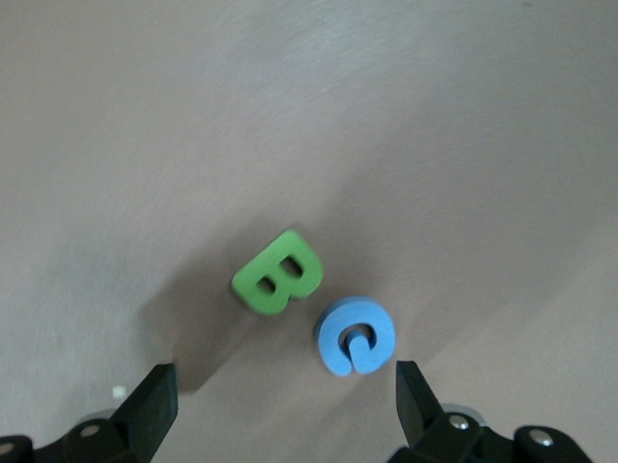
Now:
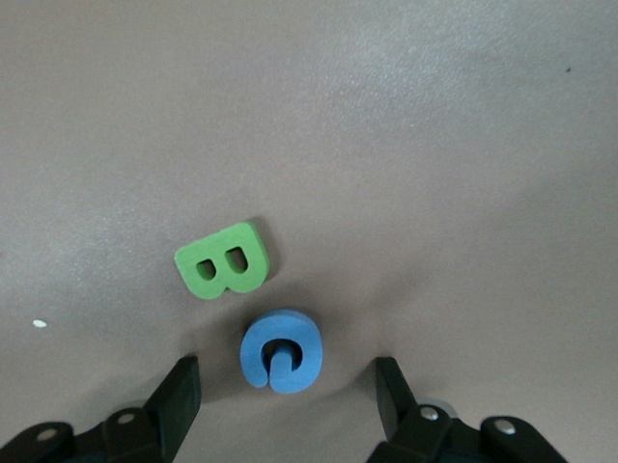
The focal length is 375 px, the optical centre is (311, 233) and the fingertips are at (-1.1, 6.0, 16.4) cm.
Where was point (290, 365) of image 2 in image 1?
[367, 345]
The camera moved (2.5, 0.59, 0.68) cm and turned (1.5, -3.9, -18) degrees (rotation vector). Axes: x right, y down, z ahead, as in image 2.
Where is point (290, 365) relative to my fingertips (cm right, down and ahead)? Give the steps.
In image 1: (367, 345)
Lens distortion: small
With the camera's turn undone = (367, 345) rotated by (-1.5, 3.9, 18) degrees = (354, 373)
Parallax in x = 354 - 290 = 64 px
Pixels from centre = 354 - 311 = 43 px
Depth = (focal length × move right - pixels from centre × move ahead) / parallax = (375 × 2.5 - 43 × 0.68) / 64 = (937.5 - 29.24) / 64 = 908.26 / 64 = 14.2 cm
Right of the camera = (x - centre x) × depth / focal length = (290 - 311) × 14.2 / 375 = -0.8 cm
Down from the camera = (y - centre y) × depth / focal length = (365 - 233) × 14.2 / 375 = 5.0 cm
Offset = (right, down, depth) - fingertips = (-0.8, 5.0, 14.2) - (-1.1, 6.0, 16.4) = (0.3, -1.0, -2.2) cm
Between the fingers? maybe
